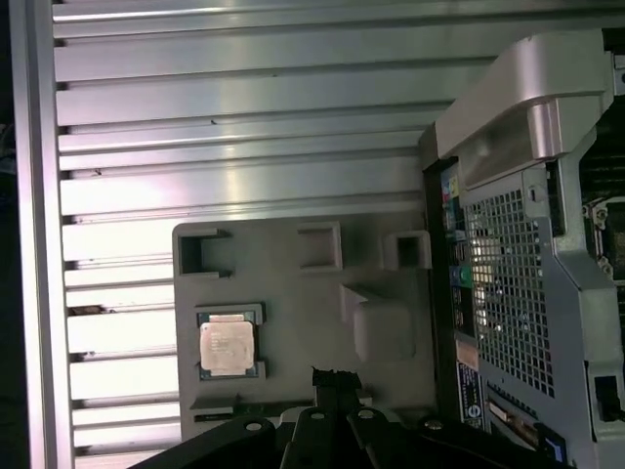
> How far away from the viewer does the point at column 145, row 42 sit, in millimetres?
343
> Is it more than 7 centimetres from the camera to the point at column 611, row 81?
yes
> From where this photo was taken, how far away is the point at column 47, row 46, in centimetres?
34.0
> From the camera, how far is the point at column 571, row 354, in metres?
0.180
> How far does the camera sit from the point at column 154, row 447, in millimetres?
330
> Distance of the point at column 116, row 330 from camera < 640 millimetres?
yes
